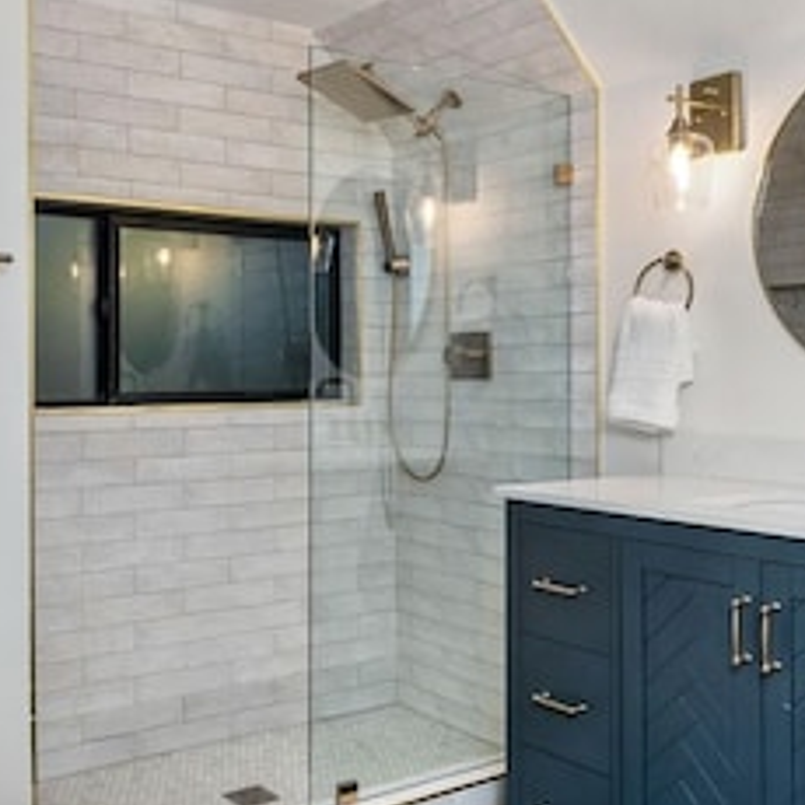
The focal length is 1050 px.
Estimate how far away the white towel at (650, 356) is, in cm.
275.2
